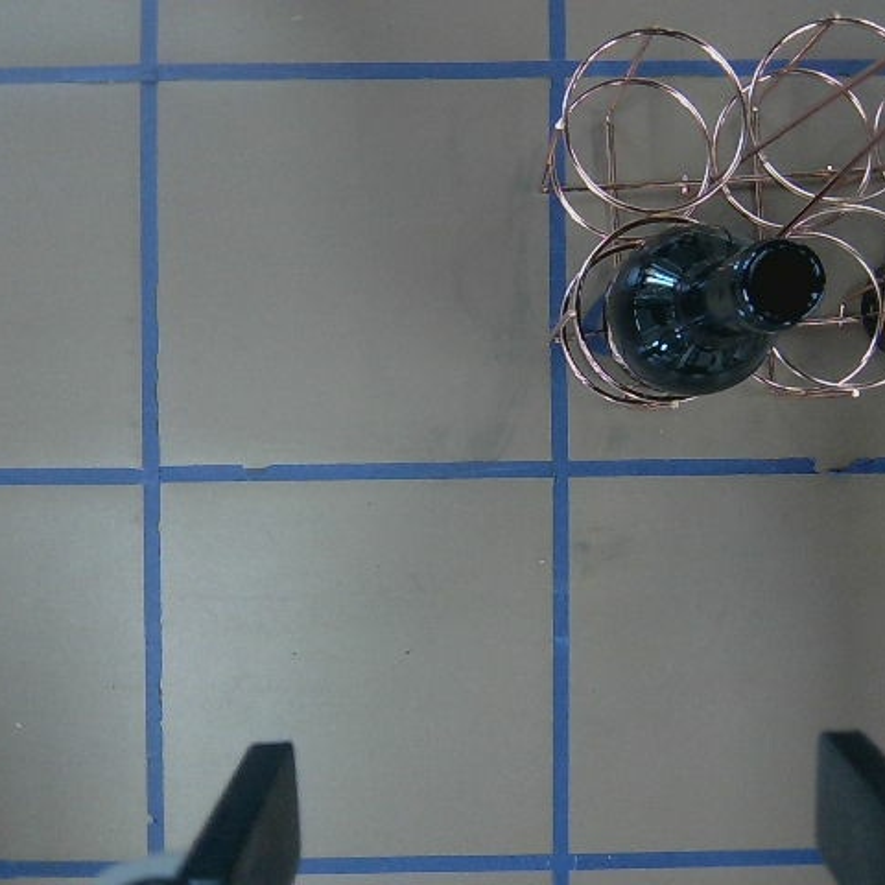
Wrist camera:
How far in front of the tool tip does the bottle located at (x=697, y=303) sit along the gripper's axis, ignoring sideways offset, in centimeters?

About 16.3 cm

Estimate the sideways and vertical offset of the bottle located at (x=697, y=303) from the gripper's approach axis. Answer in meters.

0.065 m right, 0.096 m up

